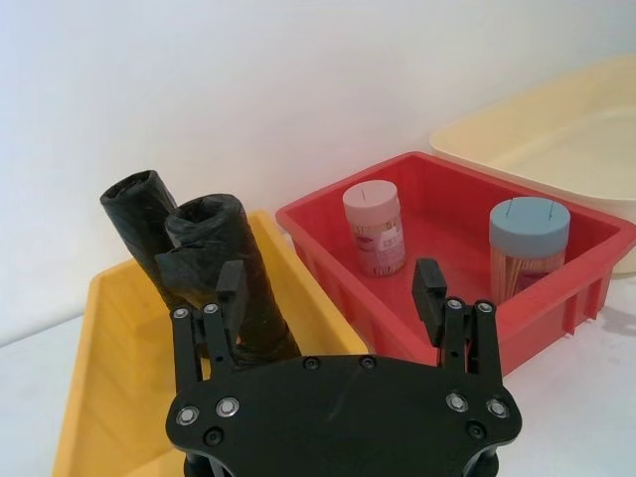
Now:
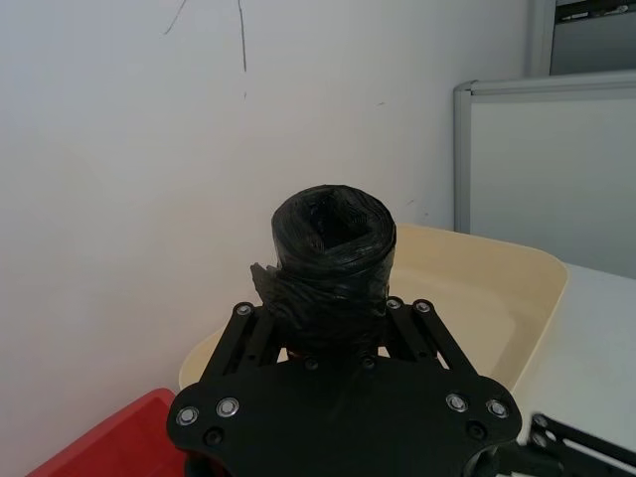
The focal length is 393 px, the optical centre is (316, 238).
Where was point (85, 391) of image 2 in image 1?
[343, 169]
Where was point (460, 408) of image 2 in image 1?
on the gripper
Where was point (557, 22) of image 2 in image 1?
out of view
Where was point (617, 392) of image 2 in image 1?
out of view
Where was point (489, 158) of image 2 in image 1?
out of view
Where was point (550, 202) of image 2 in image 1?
out of view
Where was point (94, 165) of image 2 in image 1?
out of view
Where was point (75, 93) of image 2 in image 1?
out of view
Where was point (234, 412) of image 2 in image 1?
on the gripper
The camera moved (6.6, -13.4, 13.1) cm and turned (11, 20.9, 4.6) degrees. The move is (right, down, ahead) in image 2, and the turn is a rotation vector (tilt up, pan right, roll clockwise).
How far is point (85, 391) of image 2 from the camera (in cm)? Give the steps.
In image 1: (343, 169)
Lens distortion: small
Without the rotation = (343, 169) rotated by (-11, -20.9, -4.6) degrees = (194, 249)
Parallax in y = 249 - 391 = -142 px
Pixels from centre = 249 - 238 = 11 px
Depth = (focal length × move down - pixels from centre × move ahead) / parallax = (393 × (-13.4) - 11 × 13.1) / (-142) = (-5266.2 - 144.1) / (-142) = -5410.3 / (-142) = 38.1 cm
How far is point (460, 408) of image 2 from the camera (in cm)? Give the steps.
In image 1: it moves with the camera, so can't triangulate
Depth by eye ≈ 10.2 cm
